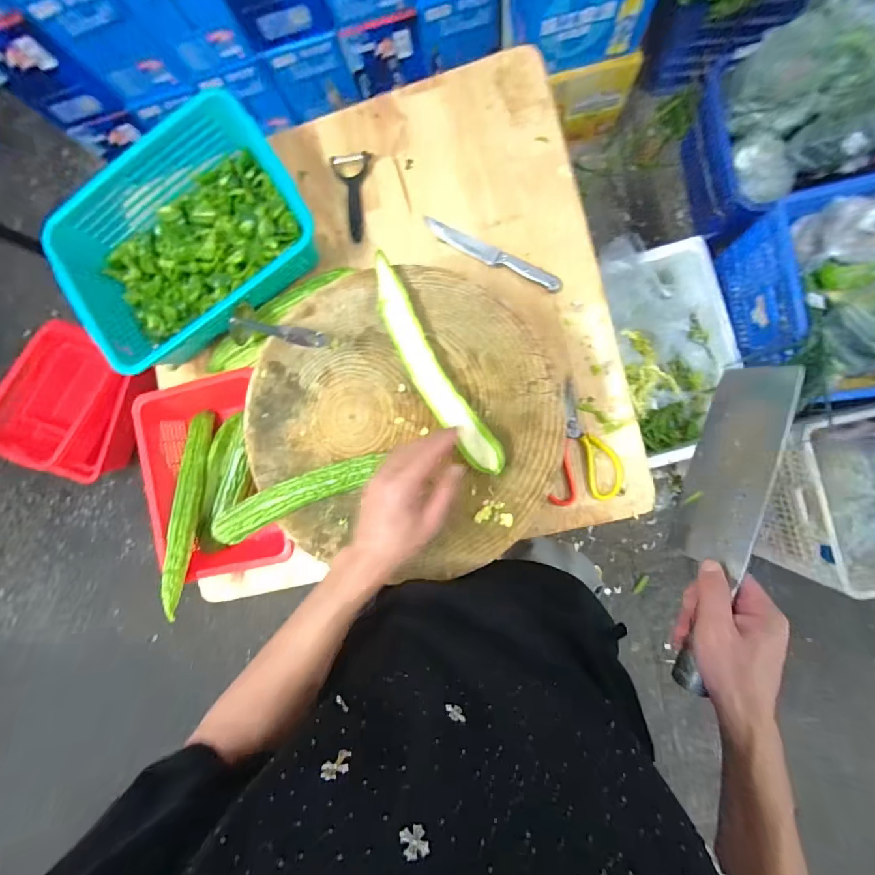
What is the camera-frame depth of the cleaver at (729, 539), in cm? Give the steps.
Edges: (768, 367), (673, 679)
Real span parallel to the image plane ≈ 33.0 cm
Span in the image = √((768 − 673)² + (679 − 367)²) = 326 px
Focal length ≈ 420 px
Distance from the camera = focal length × real span ÷ span in the image = 420 × 33.0 ÷ 326 = 42.5 cm
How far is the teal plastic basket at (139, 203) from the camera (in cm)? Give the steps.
Edges: (75, 316), (283, 163)
Real span parallel to the image plane ≈ 42.2 cm
Span in the image = √((283 − 75)² + (316 − 163)²) = 258 px
Distance from the camera = focal length × real span ÷ span in the image = 420 × 42.2 ÷ 258 = 68.7 cm
